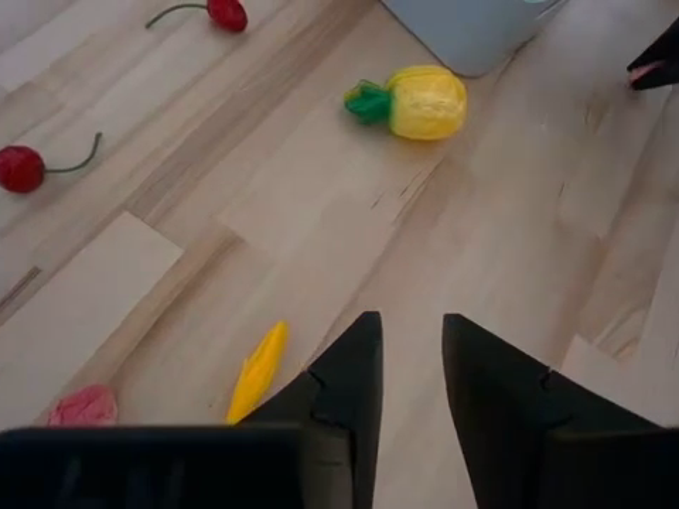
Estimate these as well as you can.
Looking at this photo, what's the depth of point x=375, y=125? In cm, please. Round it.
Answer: 33
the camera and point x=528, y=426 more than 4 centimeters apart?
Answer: yes
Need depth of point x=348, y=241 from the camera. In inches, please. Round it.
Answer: 11
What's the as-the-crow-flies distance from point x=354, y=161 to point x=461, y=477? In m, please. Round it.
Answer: 0.21
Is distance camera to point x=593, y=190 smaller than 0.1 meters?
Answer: no
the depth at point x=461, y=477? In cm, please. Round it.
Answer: 26
